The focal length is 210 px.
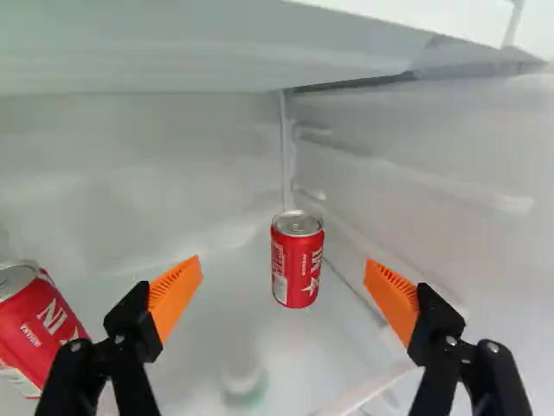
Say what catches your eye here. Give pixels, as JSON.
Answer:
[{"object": "red can", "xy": [35, 333]}]

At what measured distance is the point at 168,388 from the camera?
18.9 cm

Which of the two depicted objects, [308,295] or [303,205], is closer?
[308,295]

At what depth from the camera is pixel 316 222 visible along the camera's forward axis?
22.1cm

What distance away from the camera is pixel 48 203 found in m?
0.244

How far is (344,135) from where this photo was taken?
0.228 m

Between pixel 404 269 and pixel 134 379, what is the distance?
0.204 metres

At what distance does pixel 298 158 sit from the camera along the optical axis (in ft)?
1.084

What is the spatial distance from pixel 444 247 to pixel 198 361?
0.249m

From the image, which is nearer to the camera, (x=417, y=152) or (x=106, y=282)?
(x=417, y=152)

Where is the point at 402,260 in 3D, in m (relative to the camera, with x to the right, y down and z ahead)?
(0.108, 0.040, 0.191)

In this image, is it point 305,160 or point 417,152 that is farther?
point 305,160

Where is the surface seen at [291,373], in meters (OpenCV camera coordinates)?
(0.006, 0.152, 0.200)

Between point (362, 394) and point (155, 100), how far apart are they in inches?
14.83

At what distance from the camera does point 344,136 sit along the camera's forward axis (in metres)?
0.227

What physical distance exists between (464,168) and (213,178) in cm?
29.1

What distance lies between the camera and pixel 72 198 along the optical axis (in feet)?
0.828

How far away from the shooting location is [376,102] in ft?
0.594
